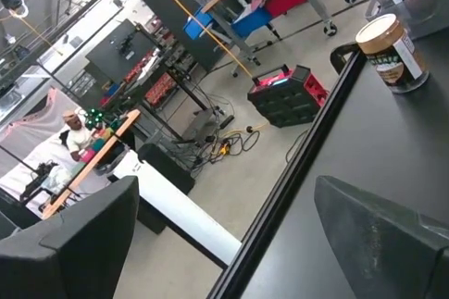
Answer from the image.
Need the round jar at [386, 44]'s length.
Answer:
12.4 cm.
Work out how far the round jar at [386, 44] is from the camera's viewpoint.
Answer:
42.3 cm.
